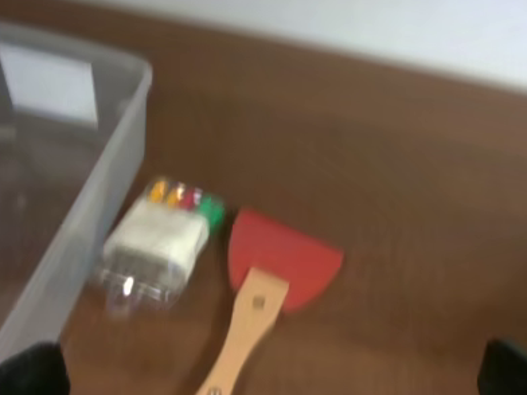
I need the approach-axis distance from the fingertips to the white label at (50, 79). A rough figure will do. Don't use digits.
thirty-two centimetres
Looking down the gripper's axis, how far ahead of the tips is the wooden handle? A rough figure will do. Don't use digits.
twenty centimetres
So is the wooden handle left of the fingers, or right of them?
left
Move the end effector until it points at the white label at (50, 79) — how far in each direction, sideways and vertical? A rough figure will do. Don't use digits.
left: twenty centimetres, up: one centimetre
